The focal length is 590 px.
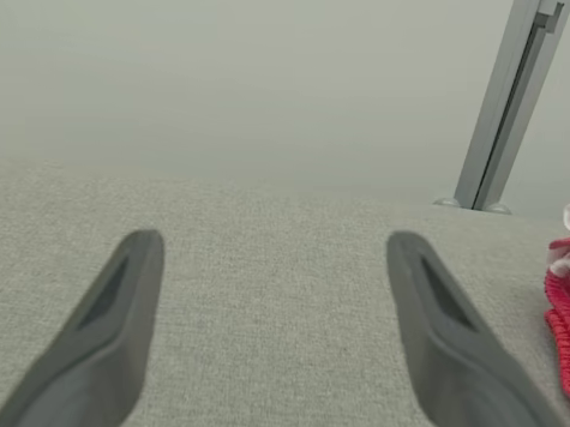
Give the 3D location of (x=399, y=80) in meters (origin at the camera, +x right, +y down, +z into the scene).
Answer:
(0.140, -0.164, 0.719)

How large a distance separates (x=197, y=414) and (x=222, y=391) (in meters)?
0.016

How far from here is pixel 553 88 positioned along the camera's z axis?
0.724 metres

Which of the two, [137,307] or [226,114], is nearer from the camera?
[137,307]

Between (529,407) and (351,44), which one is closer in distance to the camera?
(529,407)

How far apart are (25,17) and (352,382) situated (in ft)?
2.109

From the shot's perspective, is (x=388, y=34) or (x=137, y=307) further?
(x=388, y=34)

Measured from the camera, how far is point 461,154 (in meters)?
0.761

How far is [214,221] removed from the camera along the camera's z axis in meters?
0.403

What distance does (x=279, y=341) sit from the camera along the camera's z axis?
0.957 feet

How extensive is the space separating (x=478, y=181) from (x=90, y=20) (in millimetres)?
537

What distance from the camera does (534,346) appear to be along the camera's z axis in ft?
1.011

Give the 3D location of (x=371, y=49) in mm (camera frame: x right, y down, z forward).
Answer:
(104, -198, 703)

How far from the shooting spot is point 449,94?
72.4 centimetres

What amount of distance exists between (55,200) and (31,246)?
0.066 m

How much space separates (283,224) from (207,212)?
5.5 cm

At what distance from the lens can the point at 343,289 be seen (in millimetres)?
338

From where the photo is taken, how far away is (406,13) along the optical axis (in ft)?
2.239

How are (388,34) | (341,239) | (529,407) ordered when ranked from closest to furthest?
(529,407), (341,239), (388,34)

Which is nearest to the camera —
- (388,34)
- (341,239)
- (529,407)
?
(529,407)

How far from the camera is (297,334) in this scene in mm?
298

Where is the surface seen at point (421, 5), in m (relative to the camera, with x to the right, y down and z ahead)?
(0.159, -0.243, 0.676)

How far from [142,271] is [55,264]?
0.259 metres
